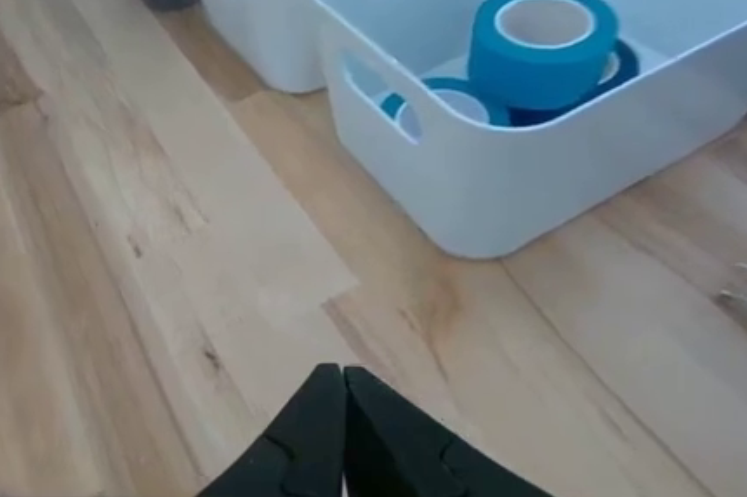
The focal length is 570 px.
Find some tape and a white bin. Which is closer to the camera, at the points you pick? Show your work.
Tape: at (544, 26), depth ≈ 26.1 cm
White bin: at (490, 185), depth ≈ 20.5 cm
Comparison: 20.5 < 26.1
Closer to the camera: white bin
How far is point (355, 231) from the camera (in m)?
0.268
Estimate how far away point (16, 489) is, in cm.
21.7
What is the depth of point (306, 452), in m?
0.069
